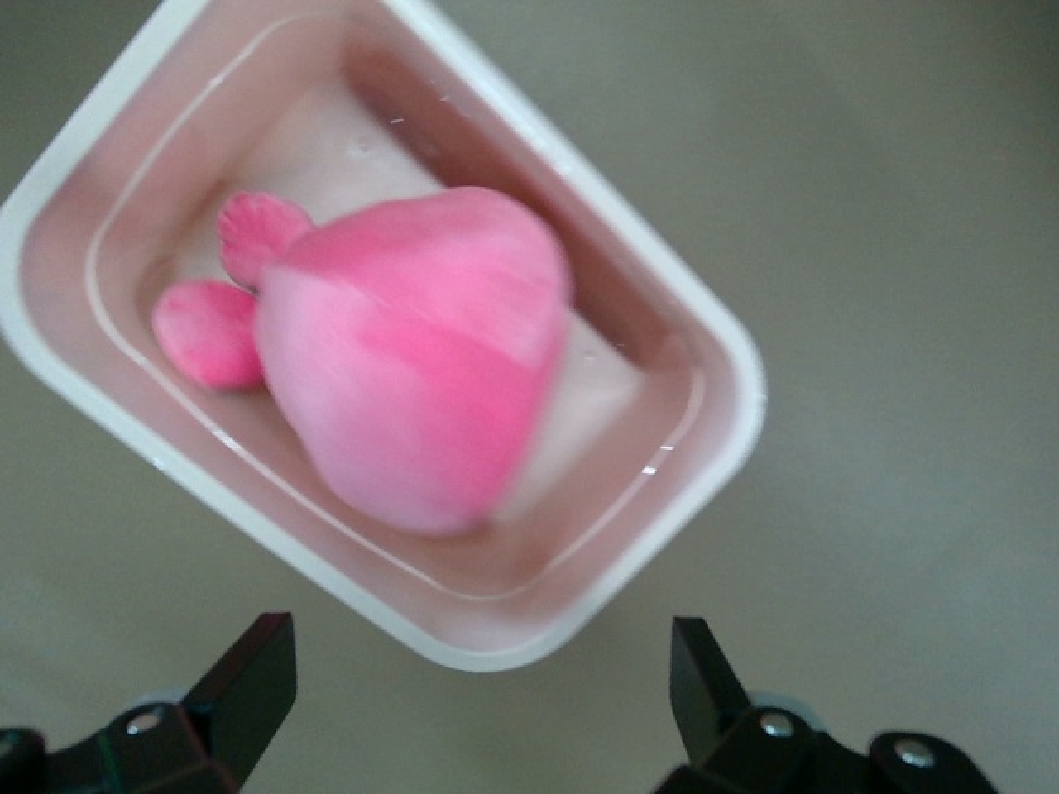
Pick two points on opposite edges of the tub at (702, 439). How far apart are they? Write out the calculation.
True size ~ 34.9 cm
Edge pixels: (98, 82), (672, 535)
Apparent size = sqrt((672 - 98)**2 + (535 - 82)**2) = 731 px
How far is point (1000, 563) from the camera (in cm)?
54.3
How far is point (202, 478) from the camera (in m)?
0.322
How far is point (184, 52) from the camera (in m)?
0.300
